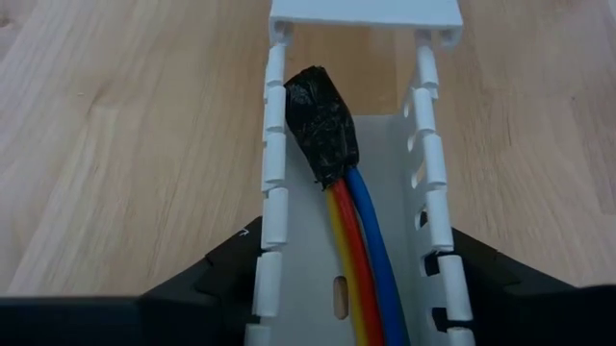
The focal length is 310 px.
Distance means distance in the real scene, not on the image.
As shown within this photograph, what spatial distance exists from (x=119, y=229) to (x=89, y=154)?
1.36 inches

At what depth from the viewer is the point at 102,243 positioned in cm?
10.7

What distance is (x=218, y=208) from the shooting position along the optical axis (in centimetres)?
11.5

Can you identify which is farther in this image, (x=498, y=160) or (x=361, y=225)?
(x=498, y=160)

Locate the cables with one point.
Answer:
[352, 240]

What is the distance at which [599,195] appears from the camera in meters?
0.129

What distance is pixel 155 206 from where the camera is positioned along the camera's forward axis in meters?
0.114

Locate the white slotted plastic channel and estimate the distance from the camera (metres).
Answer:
(318, 231), 0.113 metres

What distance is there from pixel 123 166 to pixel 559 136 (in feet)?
0.612

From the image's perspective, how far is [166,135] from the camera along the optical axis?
0.411ft

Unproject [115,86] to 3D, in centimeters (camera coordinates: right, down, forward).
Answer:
(-8.4, -3.8, 13.3)

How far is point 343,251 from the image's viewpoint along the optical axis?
104mm

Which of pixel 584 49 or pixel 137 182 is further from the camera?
pixel 584 49

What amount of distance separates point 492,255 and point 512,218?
2.47 inches

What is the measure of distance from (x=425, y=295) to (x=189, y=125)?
107 millimetres

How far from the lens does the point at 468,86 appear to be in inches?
5.83

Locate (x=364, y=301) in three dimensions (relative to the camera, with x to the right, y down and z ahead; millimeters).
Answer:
(17, 39, 96)

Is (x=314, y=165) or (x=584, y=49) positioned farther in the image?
(x=584, y=49)

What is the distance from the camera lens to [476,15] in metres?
0.169
